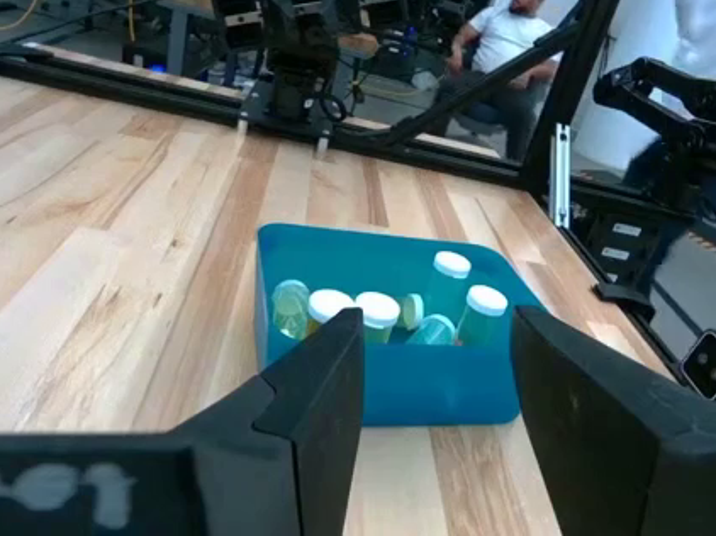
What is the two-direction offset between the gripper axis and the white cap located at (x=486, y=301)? 2.0 in right, 4.4 in down
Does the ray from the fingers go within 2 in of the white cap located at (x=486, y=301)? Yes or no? No
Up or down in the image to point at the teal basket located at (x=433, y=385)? down
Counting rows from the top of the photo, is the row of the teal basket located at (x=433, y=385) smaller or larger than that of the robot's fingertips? Larger
